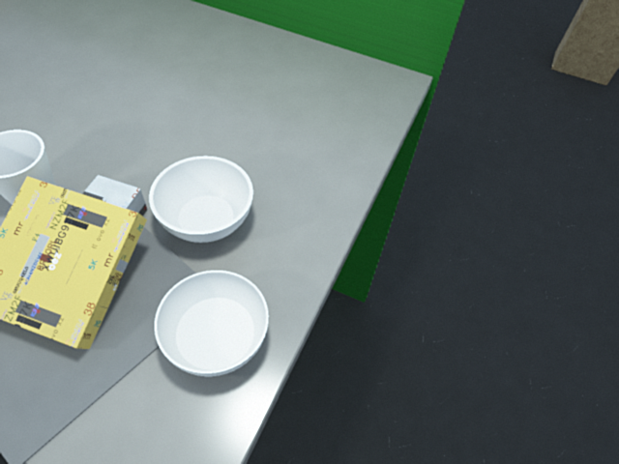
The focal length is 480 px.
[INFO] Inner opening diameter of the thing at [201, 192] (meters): 0.122 metres
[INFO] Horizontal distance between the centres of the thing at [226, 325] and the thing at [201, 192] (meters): 0.172 metres
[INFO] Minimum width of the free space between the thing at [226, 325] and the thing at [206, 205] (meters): 0.046 metres
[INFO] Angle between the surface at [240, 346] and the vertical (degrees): 90 deg
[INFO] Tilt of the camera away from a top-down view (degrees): 36 deg
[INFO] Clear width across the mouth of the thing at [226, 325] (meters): 0.120 metres
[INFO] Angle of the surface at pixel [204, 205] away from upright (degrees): 90 deg
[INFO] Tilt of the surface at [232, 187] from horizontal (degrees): 59 deg
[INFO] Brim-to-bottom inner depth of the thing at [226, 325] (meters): 0.037 metres
